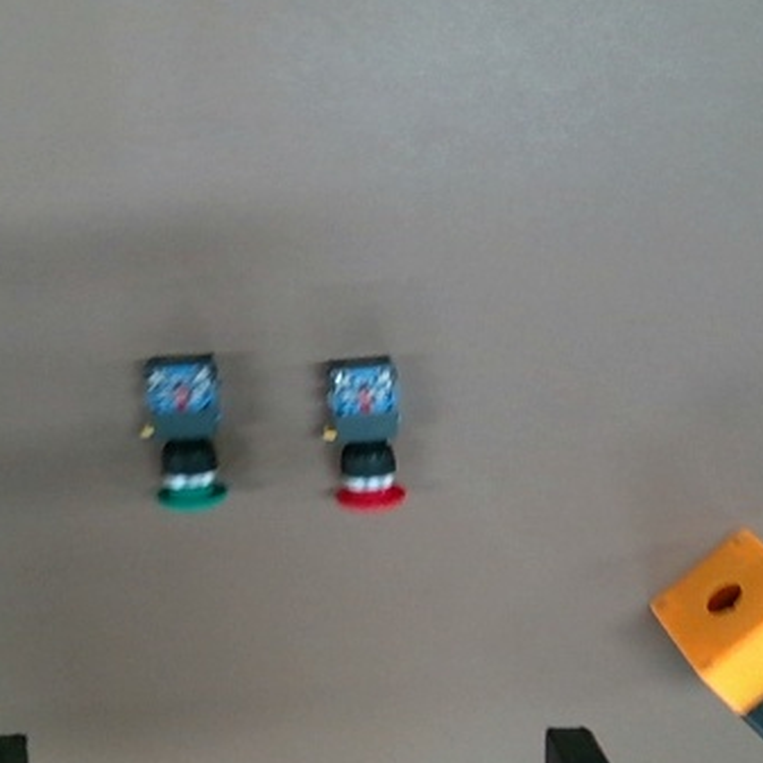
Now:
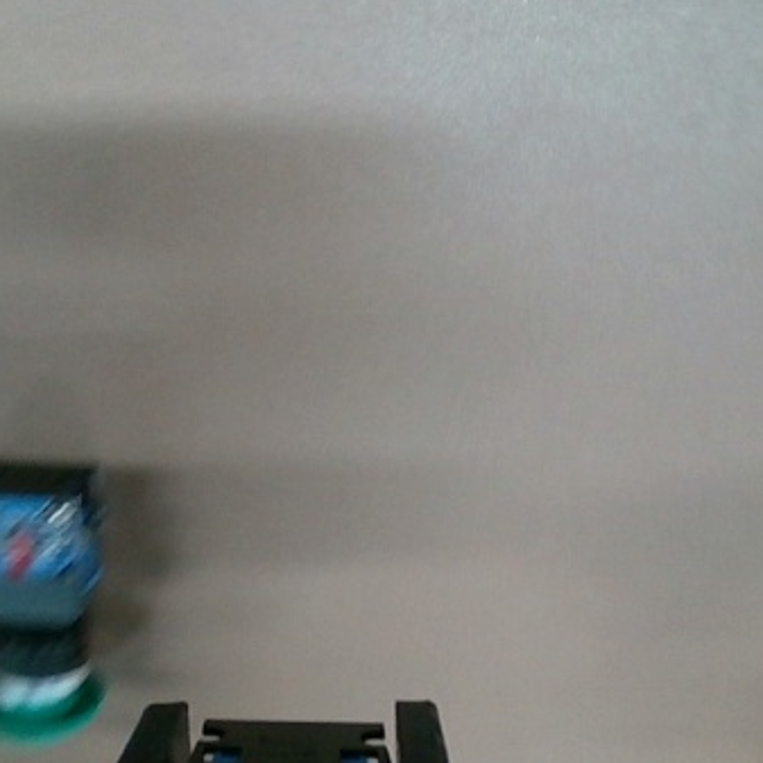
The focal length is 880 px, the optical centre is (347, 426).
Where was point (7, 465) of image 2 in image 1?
[164, 356]
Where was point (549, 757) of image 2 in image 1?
[494, 513]
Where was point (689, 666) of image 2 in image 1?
[569, 444]
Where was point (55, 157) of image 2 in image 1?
[184, 180]
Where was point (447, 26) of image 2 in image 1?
[385, 91]
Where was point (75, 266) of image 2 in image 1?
[197, 238]
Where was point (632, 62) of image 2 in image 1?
[484, 100]
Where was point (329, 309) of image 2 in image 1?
[338, 248]
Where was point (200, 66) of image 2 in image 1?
[258, 125]
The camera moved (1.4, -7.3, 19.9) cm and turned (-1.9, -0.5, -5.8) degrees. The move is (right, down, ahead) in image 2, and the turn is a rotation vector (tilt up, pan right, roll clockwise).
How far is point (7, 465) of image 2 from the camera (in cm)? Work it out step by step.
In image 1: (164, 356)
Lens distortion: small
With the camera's turn undone = (164, 356) rotated by (1.9, 0.5, 5.8) degrees = (181, 309)
Shift in x = 181 - 7 = 174 px
Pixels from centre = 181 - 347 = -166 px
Depth = (focal length * move right - pixels from centre * move ahead) / shift = (880 * 1.4 - (-166) * 19.9) / 174 = (1232 - (-3303.4)) / 174 = 4535.4 / 174 = 26.1 cm
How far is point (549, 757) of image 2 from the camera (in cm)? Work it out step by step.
In image 1: (494, 513)
Lens distortion: small
With the camera's turn undone = (494, 513) rotated by (1.9, 0.5, 5.8) degrees = (493, 499)
Shift in y = 499 - 757 = -258 px
Pixels from centre = 499 - 426 = 73 px
Depth = (focal length * move down - pixels from centre * move ahead) / shift = (880 * (-7.3) - 73 * 19.9) / (-258) = (-6424 - 1452.7) / (-258) = -7876.7 / (-258) = 30.5 cm
